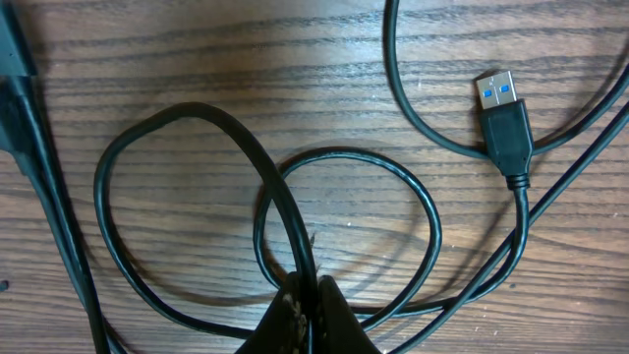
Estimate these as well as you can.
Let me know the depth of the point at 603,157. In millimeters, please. 147 mm
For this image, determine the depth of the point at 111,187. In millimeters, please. 134 mm
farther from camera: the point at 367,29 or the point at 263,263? the point at 263,263
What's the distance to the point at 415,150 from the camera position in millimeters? 138 mm
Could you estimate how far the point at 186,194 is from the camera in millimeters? 137 mm
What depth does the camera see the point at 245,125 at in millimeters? 129 mm
